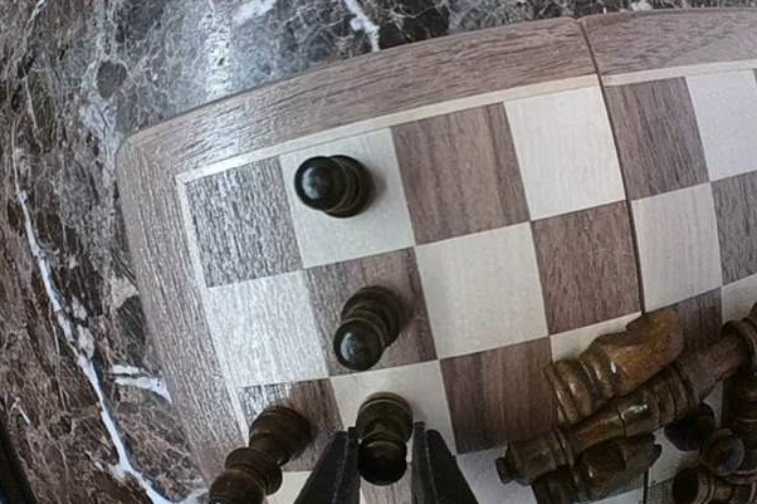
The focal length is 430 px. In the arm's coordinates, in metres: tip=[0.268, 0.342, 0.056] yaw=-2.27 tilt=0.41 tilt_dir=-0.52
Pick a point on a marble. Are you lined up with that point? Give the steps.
Marble: at (128, 27)
Where the gripper would land: (389, 427)
Gap right in the picture ≈ -0.106 m
Gap up in the picture ≈ 0.133 m
Picture right, in the arm's axes = (cos(yaw), sin(yaw)) = (cos(-2.27), sin(-2.27)) = (-0.644, -0.765)
Picture up, in the arm's axes = (-sin(yaw), cos(yaw)) = (0.765, -0.644)
Move = gap right × picture right + gap up × picture up = -0.106 × (-0.644, -0.765) + 0.133 × (0.765, -0.644) = (0.170, -0.005) m
Target = tip + move = (0.268, 0.342) + (0.170, -0.005) = (0.438, 0.337) m
Length of the move = √(0.170² + (-0.005)²) = 0.170 m
Lined up (within 0.02 m)? 0.170 ≥ 0.02, so no
